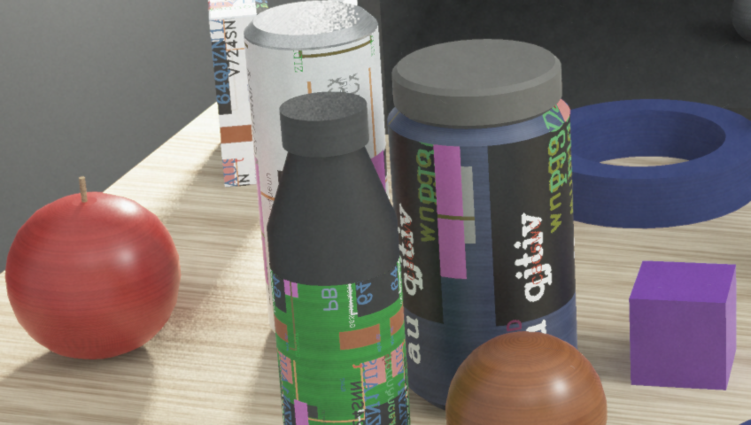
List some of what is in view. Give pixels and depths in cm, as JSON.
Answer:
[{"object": "cube", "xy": [683, 325], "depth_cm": 86.2}]

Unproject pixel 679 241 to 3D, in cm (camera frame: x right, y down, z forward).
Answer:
(13.5, 1.3, 100.5)

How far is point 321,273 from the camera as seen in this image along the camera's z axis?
0.772m

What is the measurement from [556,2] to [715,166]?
1.028 feet

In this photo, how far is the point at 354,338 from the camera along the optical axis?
2.565 feet

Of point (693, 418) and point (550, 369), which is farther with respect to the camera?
point (693, 418)

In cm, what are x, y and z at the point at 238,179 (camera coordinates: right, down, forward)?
(-6.6, -1.6, 109.9)

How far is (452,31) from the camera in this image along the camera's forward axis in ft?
4.177

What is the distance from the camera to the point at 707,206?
3.352ft

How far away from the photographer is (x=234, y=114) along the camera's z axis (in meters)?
1.087

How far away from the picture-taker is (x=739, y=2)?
120.5cm

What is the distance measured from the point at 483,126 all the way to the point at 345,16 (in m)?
0.105

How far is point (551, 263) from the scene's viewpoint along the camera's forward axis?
0.840 metres

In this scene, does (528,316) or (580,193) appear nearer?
(528,316)

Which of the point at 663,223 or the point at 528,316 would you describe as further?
the point at 663,223

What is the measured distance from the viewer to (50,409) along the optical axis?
888 millimetres

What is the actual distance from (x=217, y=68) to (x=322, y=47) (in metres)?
0.213

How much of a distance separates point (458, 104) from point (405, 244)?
65mm
